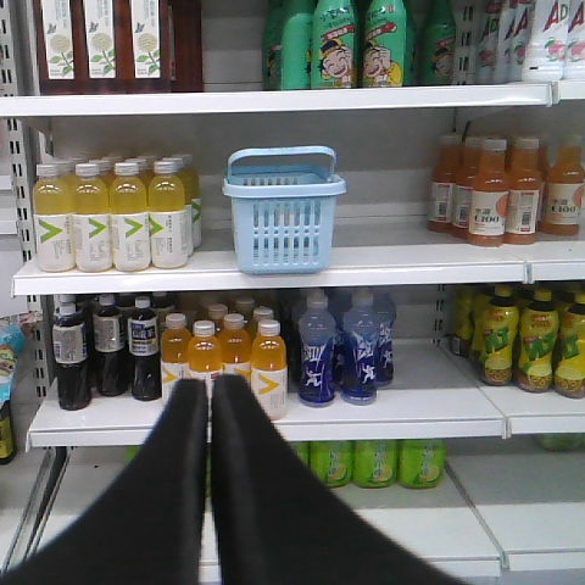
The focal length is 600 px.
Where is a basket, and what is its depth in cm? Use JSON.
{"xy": [282, 211], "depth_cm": 96.0}
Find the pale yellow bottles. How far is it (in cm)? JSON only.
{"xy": [117, 215], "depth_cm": 100.5}
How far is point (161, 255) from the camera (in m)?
1.035
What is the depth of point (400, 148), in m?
1.318
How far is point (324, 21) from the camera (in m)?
0.945
